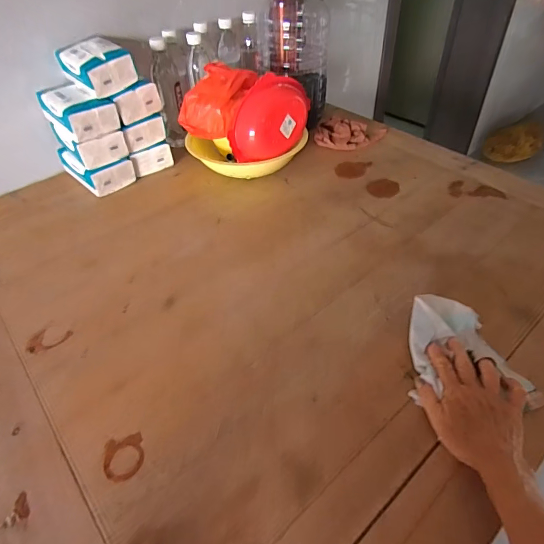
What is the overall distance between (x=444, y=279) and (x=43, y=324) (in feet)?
1.931

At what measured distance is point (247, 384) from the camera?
47.6 centimetres

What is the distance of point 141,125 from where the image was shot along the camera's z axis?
77.6 centimetres

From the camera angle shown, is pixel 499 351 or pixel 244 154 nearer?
pixel 499 351

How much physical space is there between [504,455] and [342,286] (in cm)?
29.3

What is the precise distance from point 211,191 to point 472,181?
523mm

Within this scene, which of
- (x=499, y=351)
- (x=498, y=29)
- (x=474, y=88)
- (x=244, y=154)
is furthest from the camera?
(x=474, y=88)

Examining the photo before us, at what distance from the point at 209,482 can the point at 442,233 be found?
0.527m

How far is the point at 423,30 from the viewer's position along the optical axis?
6.980 ft

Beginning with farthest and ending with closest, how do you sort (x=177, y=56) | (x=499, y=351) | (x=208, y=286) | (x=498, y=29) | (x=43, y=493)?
(x=498, y=29) → (x=177, y=56) → (x=208, y=286) → (x=499, y=351) → (x=43, y=493)

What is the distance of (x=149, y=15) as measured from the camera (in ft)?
3.119

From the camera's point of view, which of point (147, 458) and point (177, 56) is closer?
point (147, 458)

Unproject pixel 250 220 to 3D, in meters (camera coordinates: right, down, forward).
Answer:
(-0.038, -0.094, 0.706)

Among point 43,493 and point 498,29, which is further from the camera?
point 498,29

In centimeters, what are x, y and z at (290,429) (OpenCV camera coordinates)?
(2.1, 17.6, 43.6)

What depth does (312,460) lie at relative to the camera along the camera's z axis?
0.413 metres

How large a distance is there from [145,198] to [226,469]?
559 mm

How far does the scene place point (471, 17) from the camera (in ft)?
6.300

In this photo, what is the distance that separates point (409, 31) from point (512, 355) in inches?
89.48

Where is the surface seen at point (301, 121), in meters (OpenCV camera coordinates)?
(0.059, -0.300, 0.777)

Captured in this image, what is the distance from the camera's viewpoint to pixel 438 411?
42.2cm

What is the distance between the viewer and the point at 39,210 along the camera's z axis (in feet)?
2.512

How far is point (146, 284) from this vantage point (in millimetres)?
612
